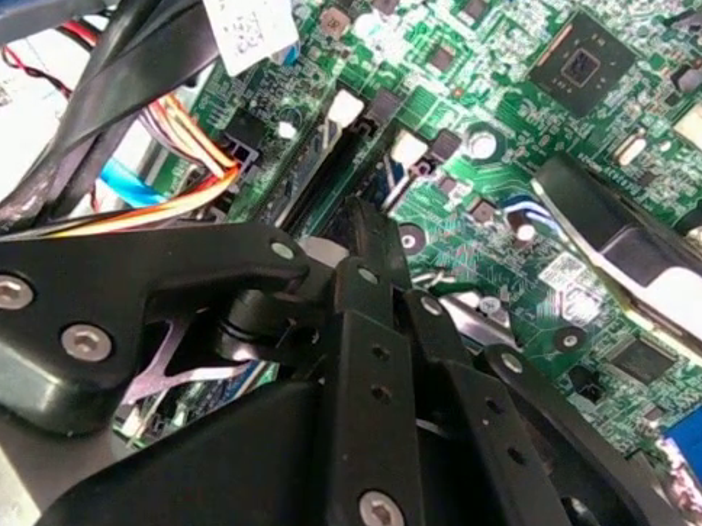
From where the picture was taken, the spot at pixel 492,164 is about 7.1 inches away.
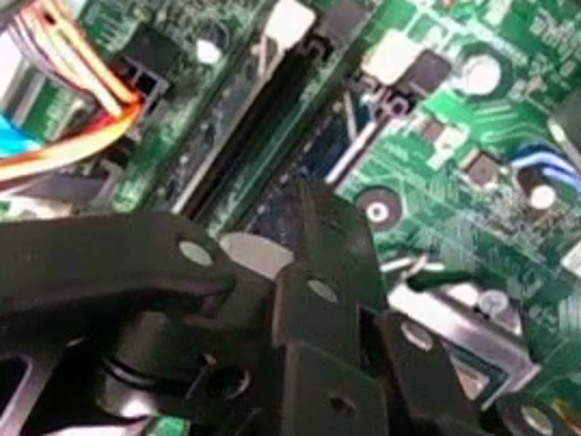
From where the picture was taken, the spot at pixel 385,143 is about 7.8 inches away.
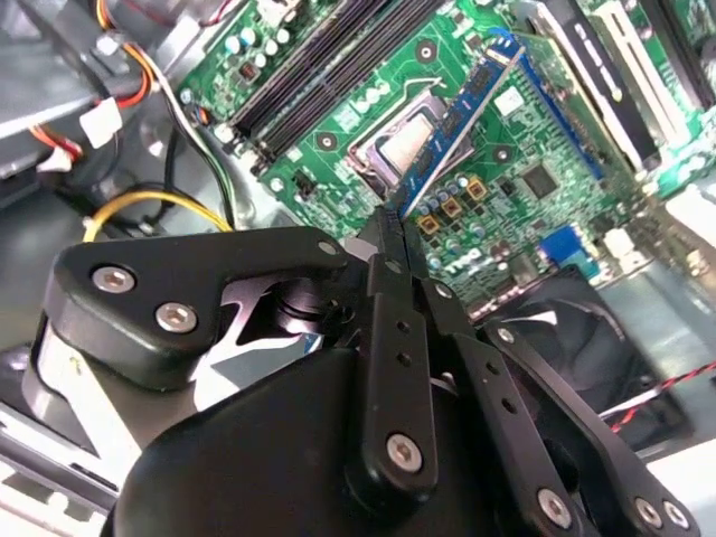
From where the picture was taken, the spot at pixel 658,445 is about 6.7 inches away.
